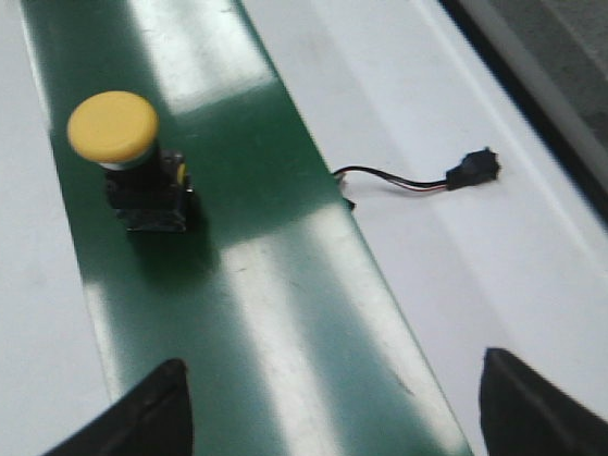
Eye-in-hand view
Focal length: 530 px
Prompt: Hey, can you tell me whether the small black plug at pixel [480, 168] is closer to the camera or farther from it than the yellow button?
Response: farther

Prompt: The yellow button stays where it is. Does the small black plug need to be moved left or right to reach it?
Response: left

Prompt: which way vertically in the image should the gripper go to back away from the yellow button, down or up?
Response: down

